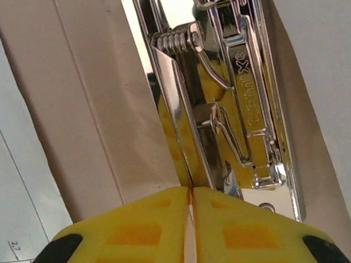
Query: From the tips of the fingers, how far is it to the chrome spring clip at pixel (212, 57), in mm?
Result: About 43 millimeters
